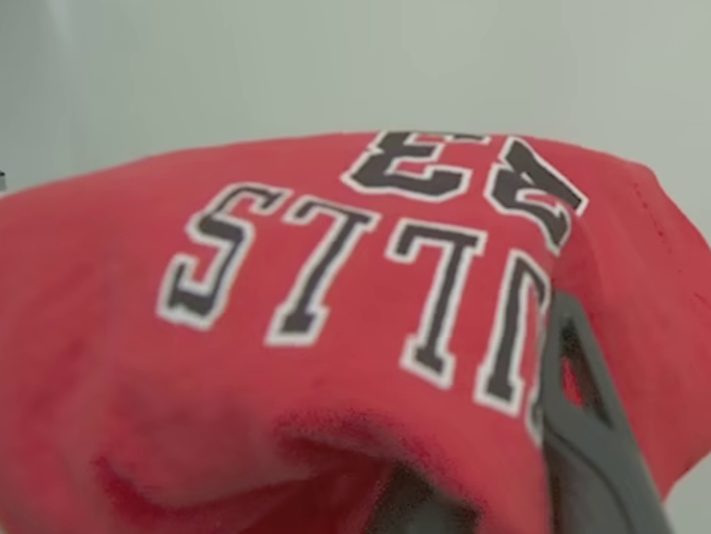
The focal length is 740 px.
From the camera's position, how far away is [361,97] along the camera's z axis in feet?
2.448

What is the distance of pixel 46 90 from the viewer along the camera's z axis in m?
1.031

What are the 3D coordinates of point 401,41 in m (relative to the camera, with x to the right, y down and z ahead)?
(0.042, -0.215, 0.699)

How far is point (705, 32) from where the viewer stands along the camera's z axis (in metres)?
0.528

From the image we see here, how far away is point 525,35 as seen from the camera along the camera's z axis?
62.2cm

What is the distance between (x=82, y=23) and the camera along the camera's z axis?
0.953 metres

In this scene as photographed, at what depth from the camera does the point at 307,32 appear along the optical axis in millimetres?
761

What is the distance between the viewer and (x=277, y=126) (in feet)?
2.693

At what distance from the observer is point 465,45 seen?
2.166 feet

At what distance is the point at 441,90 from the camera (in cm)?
68.8
